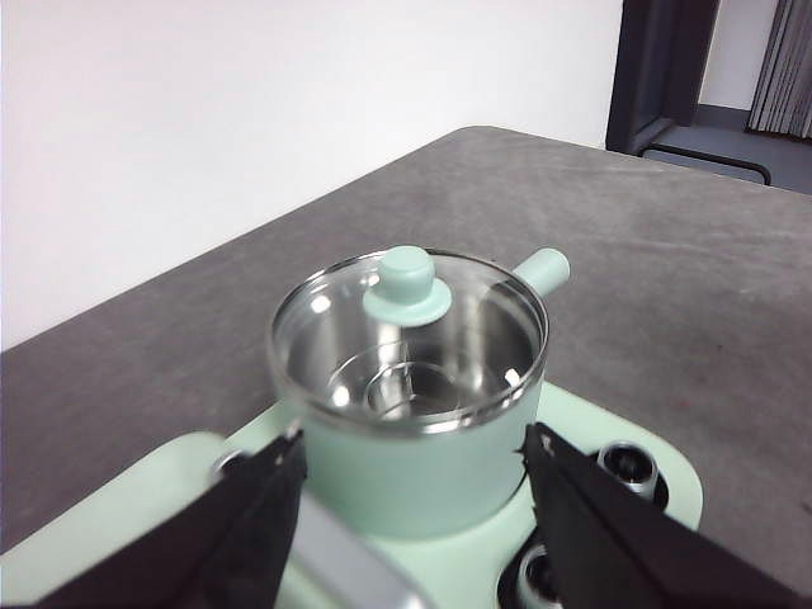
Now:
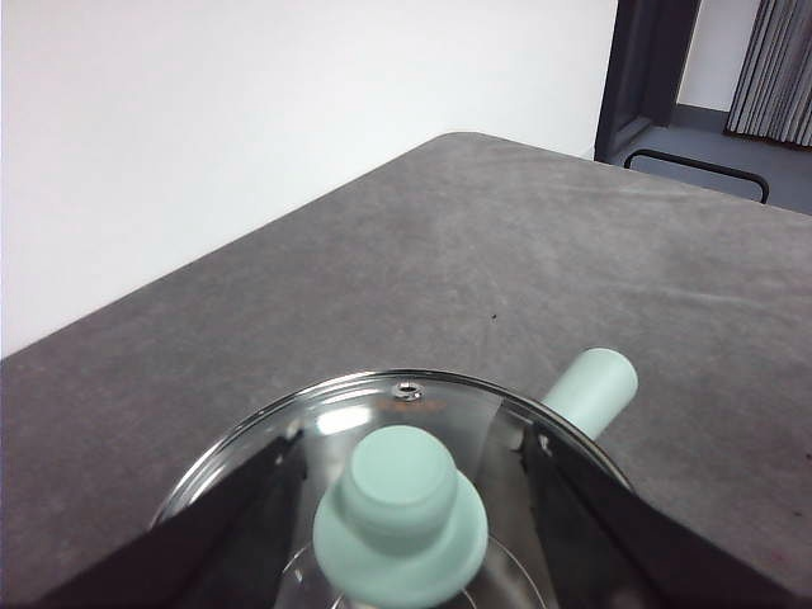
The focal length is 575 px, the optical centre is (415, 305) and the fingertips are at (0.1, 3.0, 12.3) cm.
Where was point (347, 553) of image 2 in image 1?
[378, 305]
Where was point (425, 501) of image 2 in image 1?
[417, 269]
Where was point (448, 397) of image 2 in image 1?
[441, 266]
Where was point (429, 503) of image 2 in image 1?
[419, 270]
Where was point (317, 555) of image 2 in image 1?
[364, 309]
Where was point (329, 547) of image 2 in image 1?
[369, 304]
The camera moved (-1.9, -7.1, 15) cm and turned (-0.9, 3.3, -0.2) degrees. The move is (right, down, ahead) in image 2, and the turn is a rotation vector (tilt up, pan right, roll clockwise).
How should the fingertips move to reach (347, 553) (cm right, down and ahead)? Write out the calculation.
In image 1: (378, 305)
Lens distortion: small
With the camera's turn undone = (378, 305) rotated by (0.9, -3.3, 0.2) degrees = (345, 296)
Disparity in y = 296 − 553 = -257 px
Pixels from centre = 296 − 305 = -9 px
Depth = (focal length × move down − pixels from centre × move ahead) / disparity = (575 × (-7.1) − (-9) × 15) / (-257) = (-4082.5 − (-135)) / (-257) = -3947.5 / (-257) = 15.4 cm
Right of the camera = (x − centre x) × depth / focal length = (347 − 415) × 15.4 / 575 = -1.8 cm
Down from the camera = (y − centre y) × depth / focal length = (553 − 305) × 15.4 / 575 = 6.6 cm
From the fingertips = (right, down, depth) − fingertips = (-1.8, 6.6, 15.4) − (0.1, 3.0, 12.3) = (-1.9, 3.6, 3.1) cm
Is that point where the fingertips would close? no
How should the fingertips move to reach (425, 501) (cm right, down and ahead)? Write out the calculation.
In image 1: (417, 269)
Lens distortion: small
With the camera's turn undone = (417, 269) rotated by (0.9, -3.3, 0.2) degrees = (384, 260)
Disparity in y = 260 − 501 = -241 px
Pixels from centre = 260 − 305 = -45 px
Depth = (focal length × move down − pixels from centre × move ahead) / disparity = (575 × (-7.1) − (-45) × 15) / (-241) = (-4082.5 − (-675)) / (-241) = -3407.5 / (-241) = 14.1 cm
Right of the camera = (x − centre x) × depth / focal length = (425 − 415) × 14.1 / 575 = 0.2 cm
Down from the camera = (y − centre y) × depth / focal length = (501 − 305) × 14.1 / 575 = 4.8 cm
From the fingertips = (right, down, depth) − fingertips = (0.2, 4.8, 14.1) − (0.1, 3.0, 12.3) = (0.1, 1.8, 1.8) cm
Is that point where the fingertips would close? no
